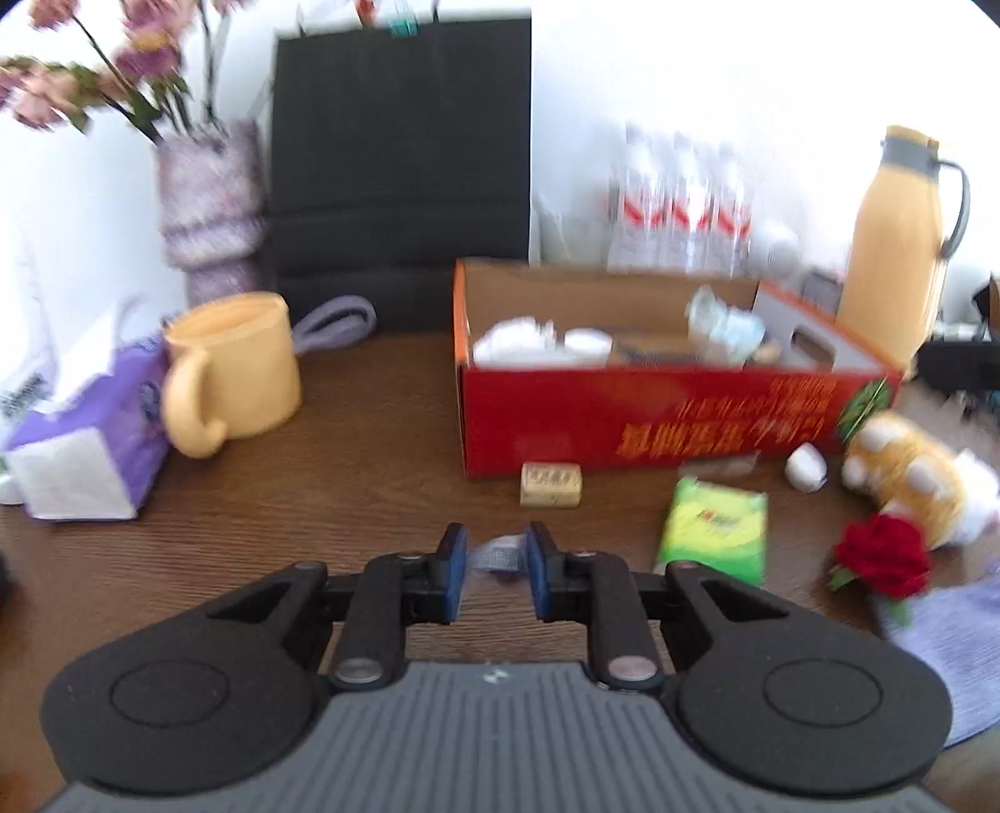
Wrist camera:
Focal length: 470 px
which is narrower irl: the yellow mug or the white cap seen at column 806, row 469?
The white cap
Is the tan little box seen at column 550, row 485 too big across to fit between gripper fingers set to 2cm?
Yep
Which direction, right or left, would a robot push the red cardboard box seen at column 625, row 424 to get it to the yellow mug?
Left
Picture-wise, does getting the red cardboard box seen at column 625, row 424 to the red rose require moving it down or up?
Down
